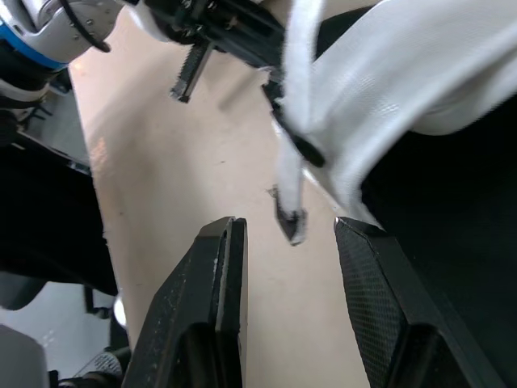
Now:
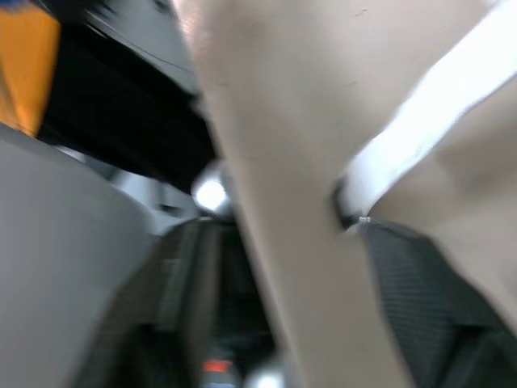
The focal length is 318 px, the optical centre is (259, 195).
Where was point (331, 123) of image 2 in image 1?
hidden
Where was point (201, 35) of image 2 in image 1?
[106, 165]
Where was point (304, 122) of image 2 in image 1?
[181, 251]
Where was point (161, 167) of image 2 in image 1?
[84, 272]
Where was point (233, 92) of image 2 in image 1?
[129, 221]
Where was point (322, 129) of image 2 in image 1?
hidden
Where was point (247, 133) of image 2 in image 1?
[138, 260]
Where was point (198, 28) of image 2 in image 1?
[103, 160]
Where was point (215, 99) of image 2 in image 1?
[113, 226]
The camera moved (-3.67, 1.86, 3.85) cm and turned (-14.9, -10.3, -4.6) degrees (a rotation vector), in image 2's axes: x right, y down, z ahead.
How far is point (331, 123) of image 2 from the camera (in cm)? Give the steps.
In image 1: hidden, so can't triangulate
Depth by eye ≈ 15.5 cm
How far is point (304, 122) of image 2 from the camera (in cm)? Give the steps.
In image 1: (181, 251)
Lens distortion: small
Without the rotation = (181, 251) rotated by (14.9, 10.3, 4.6) degrees = (240, 163)
Parallax in x = 240 − 304 = -64 px
Pixels from centre = 240 − 259 = -19 px
Depth = (focal length × move right − pixels from centre × move ahead) / parallax = (318 × (-3.67) − (-19) × 3.85) / (-64) = (-1167.06 − (-73.15)) / (-64) = -1093.91 / (-64) = 17.1 cm
